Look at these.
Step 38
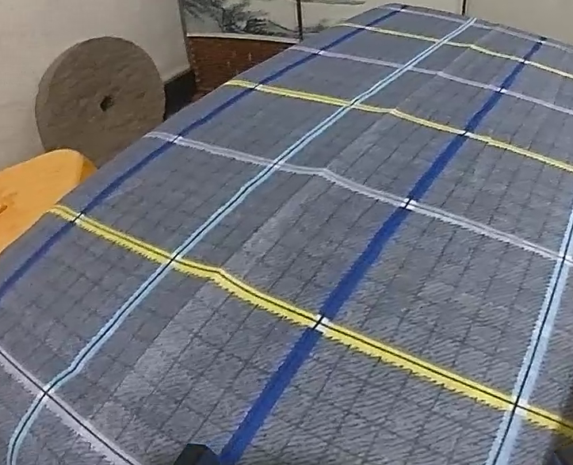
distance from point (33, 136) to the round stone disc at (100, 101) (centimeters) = 24.0
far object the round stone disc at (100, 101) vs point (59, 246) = round stone disc at (100, 101)
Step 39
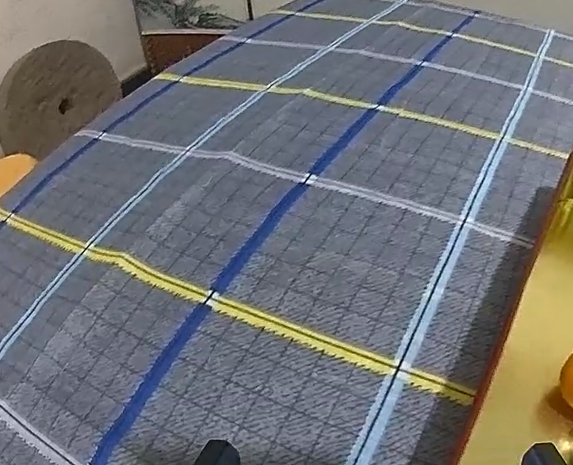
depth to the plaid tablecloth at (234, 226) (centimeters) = 28.9
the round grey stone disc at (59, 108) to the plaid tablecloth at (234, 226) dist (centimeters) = 141.8
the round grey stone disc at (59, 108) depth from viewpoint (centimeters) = 143.8
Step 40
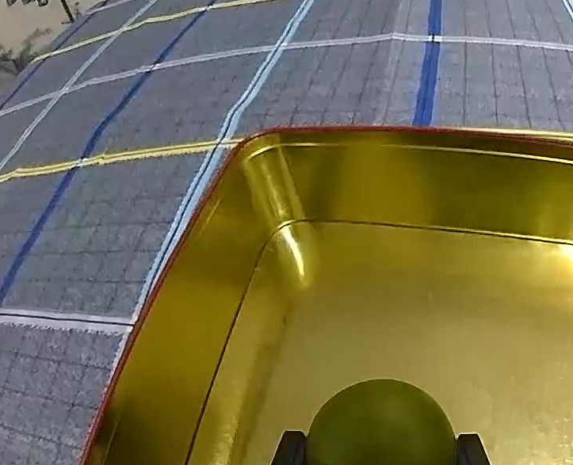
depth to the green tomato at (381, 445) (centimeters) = 9.3
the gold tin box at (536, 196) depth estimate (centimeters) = 14.8
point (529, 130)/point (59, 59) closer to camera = point (529, 130)
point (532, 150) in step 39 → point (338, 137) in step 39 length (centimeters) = 14.5
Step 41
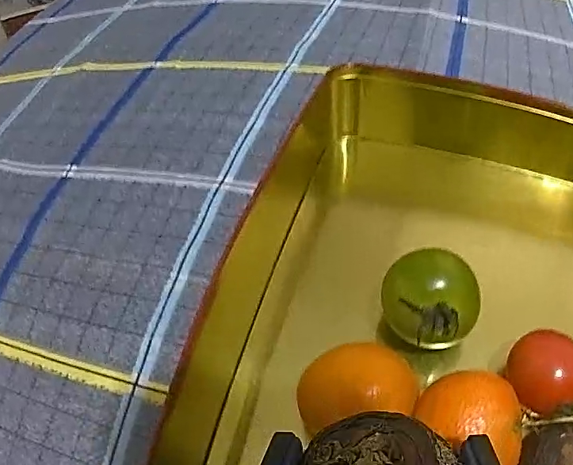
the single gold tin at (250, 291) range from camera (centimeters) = 18.1
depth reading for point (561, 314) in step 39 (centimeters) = 21.3
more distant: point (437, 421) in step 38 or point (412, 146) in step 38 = point (412, 146) in step 38
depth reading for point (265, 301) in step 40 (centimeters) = 17.6
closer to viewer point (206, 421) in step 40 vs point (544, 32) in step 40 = point (206, 421) in step 40
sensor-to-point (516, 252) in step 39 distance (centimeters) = 25.0
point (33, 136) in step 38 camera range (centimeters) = 138.9
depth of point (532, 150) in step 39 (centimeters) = 32.5
